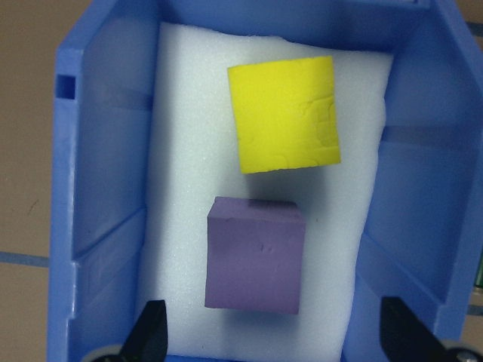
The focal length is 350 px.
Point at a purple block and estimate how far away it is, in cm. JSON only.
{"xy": [256, 254], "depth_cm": 21.2}
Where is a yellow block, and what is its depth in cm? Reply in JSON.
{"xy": [284, 114], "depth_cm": 20.0}
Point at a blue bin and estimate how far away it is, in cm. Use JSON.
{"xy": [106, 188], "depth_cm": 20.0}
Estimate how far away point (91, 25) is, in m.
0.168
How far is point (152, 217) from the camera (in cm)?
27.2
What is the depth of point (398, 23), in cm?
22.8
